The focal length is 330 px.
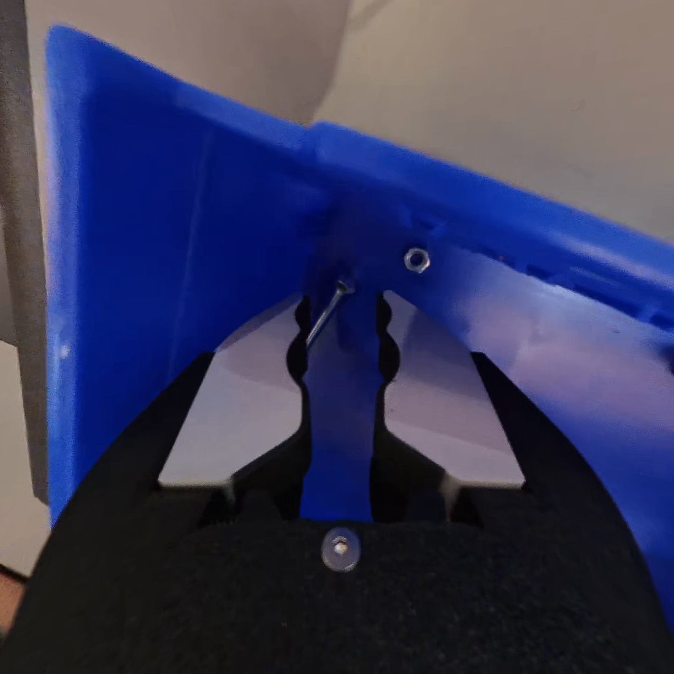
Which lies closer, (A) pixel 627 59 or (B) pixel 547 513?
(B) pixel 547 513

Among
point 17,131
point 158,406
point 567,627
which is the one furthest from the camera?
point 17,131

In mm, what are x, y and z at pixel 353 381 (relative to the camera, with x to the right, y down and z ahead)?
(9, 22, 167)

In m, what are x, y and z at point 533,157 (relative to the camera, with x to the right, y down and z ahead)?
(0.071, -0.065, 0.114)

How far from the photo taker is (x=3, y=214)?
0.180 metres

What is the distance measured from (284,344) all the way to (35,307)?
19.5cm

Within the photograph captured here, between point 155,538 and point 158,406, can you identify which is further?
point 158,406

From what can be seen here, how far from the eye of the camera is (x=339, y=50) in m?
0.115

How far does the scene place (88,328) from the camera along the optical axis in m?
0.061

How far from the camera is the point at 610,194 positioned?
0.368 feet

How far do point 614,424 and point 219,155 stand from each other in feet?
0.596

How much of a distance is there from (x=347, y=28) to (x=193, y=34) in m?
0.061

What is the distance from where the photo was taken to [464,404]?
77 millimetres

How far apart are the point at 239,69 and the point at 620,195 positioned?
0.494 feet

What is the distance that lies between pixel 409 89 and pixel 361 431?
15.4 cm

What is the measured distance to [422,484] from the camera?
6.8cm

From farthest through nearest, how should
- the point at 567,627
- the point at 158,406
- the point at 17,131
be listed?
the point at 17,131 → the point at 158,406 → the point at 567,627

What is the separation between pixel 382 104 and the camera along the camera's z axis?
0.118 meters

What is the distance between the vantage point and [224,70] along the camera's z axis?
12.7 cm

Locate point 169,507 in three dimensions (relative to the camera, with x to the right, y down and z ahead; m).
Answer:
(-0.029, 0.030, 0.060)

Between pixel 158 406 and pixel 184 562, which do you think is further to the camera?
pixel 158 406

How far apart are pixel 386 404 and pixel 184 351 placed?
0.056 metres

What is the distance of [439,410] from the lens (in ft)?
0.251
